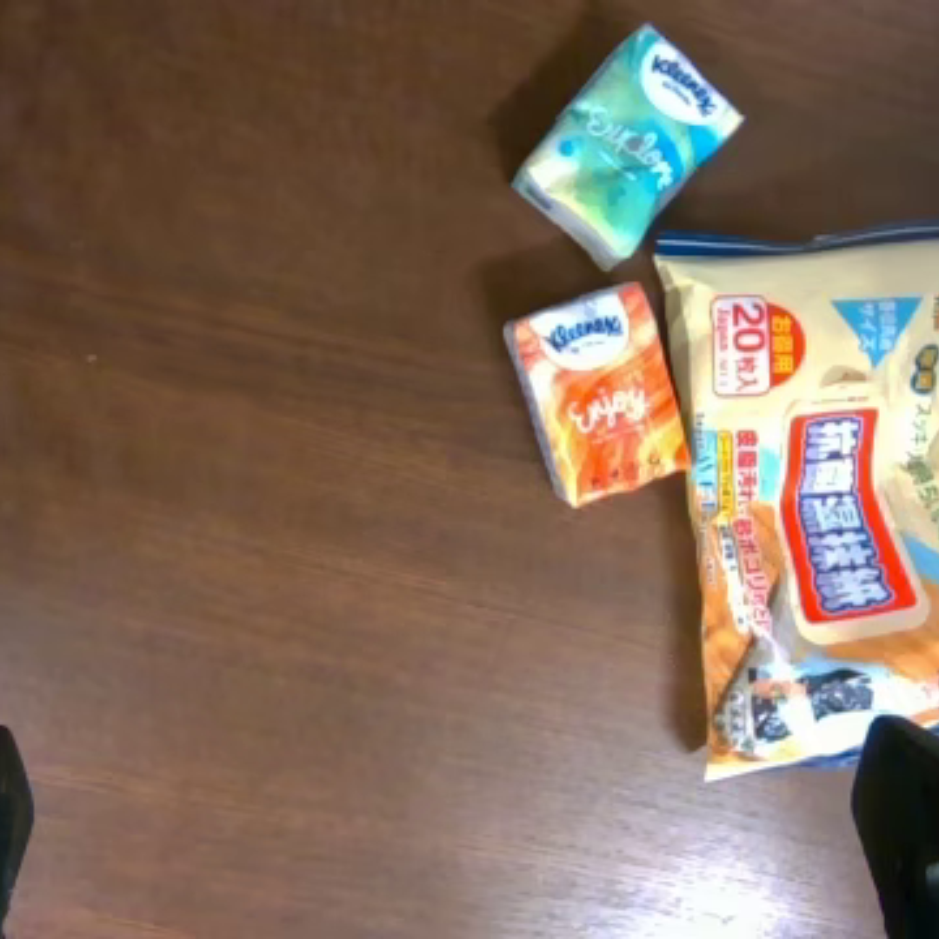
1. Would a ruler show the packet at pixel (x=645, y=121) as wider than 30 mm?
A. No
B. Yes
B
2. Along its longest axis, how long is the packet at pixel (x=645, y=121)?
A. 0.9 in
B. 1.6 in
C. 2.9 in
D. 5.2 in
C
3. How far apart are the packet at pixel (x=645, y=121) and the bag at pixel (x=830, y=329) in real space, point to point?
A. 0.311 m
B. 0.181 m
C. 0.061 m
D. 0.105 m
D
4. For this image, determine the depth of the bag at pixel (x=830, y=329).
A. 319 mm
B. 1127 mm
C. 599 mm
A
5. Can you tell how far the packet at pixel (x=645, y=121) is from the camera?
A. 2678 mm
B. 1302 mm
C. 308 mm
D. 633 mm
C
